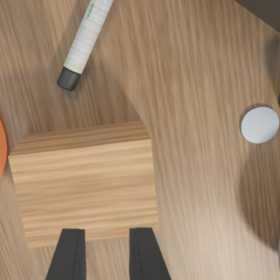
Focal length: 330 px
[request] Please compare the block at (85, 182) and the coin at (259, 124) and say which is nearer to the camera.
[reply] The block.
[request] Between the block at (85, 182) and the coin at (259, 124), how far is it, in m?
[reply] Roughly 0.106 meters.
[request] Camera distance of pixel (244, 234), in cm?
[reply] Roughly 22.4 centimeters.
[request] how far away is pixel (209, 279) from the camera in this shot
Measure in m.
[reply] Roughly 0.233 meters.
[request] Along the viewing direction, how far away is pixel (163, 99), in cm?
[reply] Roughly 19.2 centimeters.
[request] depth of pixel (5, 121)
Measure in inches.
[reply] Roughly 7.3 inches.
